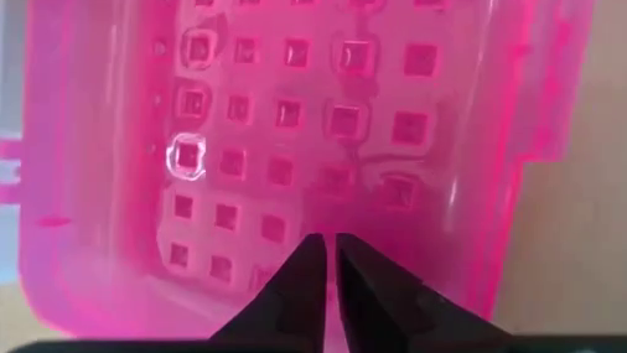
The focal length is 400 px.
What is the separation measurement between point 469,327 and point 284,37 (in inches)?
3.55

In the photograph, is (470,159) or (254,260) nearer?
(470,159)

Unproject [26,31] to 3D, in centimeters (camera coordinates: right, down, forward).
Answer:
(-11.8, -6.0, 15.8)

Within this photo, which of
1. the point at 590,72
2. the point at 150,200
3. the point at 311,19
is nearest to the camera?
the point at 590,72

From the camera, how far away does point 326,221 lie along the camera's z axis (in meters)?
0.115

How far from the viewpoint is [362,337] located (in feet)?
0.276

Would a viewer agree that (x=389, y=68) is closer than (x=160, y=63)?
Yes

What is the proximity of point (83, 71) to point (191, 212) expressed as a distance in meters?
0.071

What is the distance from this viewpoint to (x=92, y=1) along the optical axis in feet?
0.471

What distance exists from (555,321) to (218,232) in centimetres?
9.5

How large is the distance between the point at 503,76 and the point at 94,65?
0.136 m

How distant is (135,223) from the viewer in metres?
0.140

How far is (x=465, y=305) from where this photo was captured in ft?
0.341

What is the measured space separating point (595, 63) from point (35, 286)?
0.205 metres

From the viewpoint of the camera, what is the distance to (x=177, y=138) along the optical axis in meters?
0.132

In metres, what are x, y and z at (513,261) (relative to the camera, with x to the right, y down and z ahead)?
(0.049, 0.021, 0.100)

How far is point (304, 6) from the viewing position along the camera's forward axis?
11.4 cm

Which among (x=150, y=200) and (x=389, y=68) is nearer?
(x=389, y=68)

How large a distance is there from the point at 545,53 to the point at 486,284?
5.7cm

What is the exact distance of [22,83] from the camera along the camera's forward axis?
0.163m

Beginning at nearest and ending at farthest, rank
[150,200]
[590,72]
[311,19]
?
[590,72], [311,19], [150,200]

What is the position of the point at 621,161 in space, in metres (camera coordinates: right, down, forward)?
(0.068, -0.003, 0.092)

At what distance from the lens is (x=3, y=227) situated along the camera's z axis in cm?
17.3
